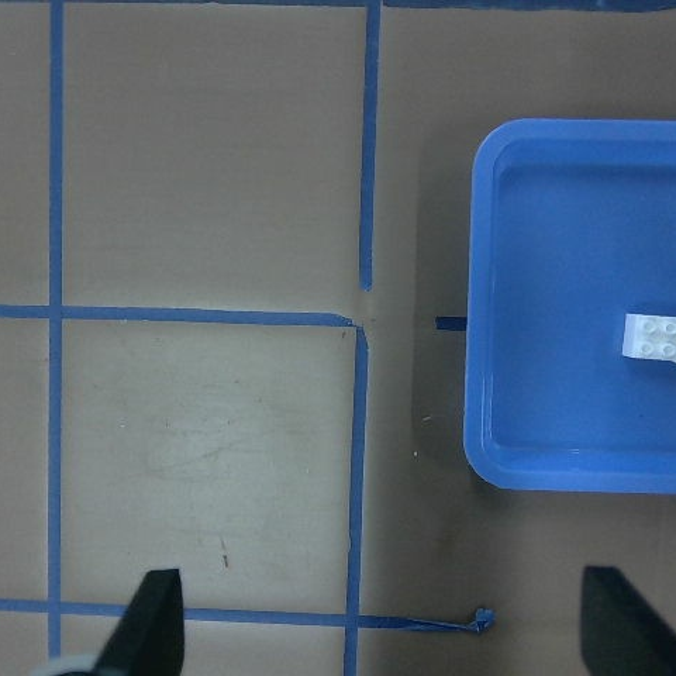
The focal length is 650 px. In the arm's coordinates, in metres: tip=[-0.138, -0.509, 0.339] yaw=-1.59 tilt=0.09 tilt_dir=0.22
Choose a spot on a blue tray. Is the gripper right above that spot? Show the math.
Blue tray: at (604, 218)
Spot straight below the gripper: (364, 402)
Error right in the picture: about 0.184 m
Error up in the picture: about 0.136 m
Picture right, in the arm's axes = (cos(yaw), sin(yaw)) = (cos(-1.59), sin(-1.59)) = (-0.019, -1.000)
Picture up, in the arm's axes = (-sin(yaw), cos(yaw)) = (1.000, -0.019)
Move = error right * picture right + error up * picture up = 0.184 * (-0.019, -1.000) + 0.136 * (1.000, -0.019) = (0.133, -0.187) m
Goal = tip + move = (-0.138, -0.509) + (0.133, -0.187) = (-0.005, -0.696) m
Distance to move = sqrt(0.133^2 + (-0.187)^2) = 0.229 m
Lined up (within 0.02 m)? 0.229 >= 0.02, so no
